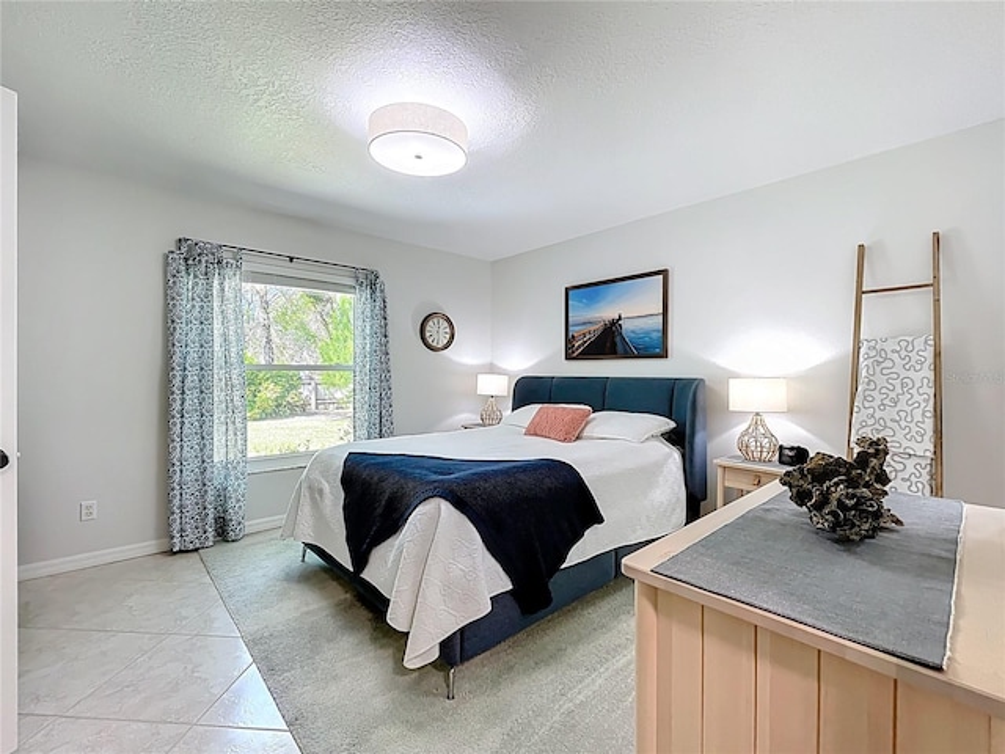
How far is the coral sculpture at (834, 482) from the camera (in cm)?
111.4
